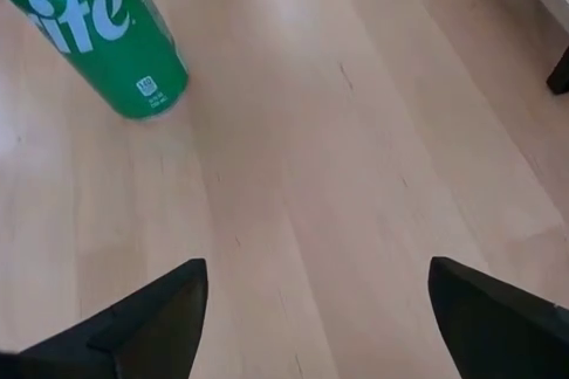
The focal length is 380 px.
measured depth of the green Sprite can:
21.7 cm.
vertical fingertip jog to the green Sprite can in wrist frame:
Up by 7.4 cm.
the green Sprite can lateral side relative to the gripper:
Left.
